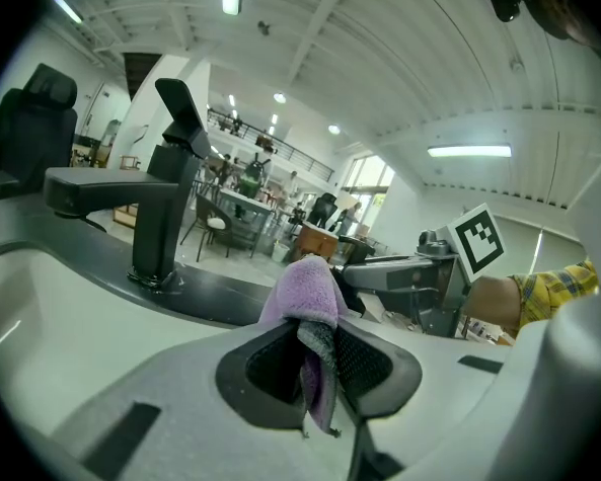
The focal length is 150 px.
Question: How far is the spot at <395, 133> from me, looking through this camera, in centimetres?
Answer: I'd estimate 209.4 centimetres.

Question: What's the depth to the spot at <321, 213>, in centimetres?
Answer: Maybe 287.5 centimetres.

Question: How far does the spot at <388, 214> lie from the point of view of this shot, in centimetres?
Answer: Estimated at 405.9 centimetres.

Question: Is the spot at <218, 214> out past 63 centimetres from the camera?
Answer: yes

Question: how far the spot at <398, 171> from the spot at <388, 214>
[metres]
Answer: About 1.450 metres, straight-line.

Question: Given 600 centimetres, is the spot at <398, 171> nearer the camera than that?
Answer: yes

